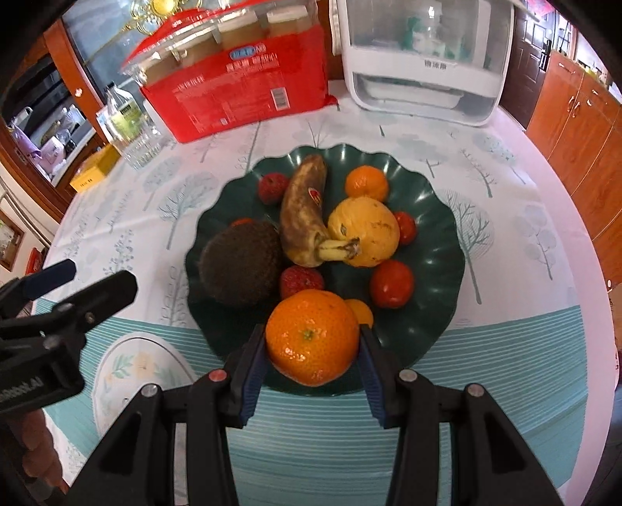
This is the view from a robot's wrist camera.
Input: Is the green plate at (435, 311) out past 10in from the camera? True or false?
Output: false
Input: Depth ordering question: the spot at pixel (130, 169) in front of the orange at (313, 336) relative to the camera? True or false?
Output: false
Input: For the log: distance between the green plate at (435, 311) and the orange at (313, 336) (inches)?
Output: roughly 4.1in
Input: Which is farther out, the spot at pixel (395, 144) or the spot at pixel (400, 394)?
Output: the spot at pixel (395, 144)
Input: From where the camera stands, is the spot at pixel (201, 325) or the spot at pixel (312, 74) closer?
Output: the spot at pixel (201, 325)
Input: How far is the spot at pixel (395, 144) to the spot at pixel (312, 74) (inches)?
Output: roughly 6.6in
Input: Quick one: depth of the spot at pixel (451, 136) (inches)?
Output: roughly 10.6in
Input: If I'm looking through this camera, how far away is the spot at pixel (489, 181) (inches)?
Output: roughly 8.9in
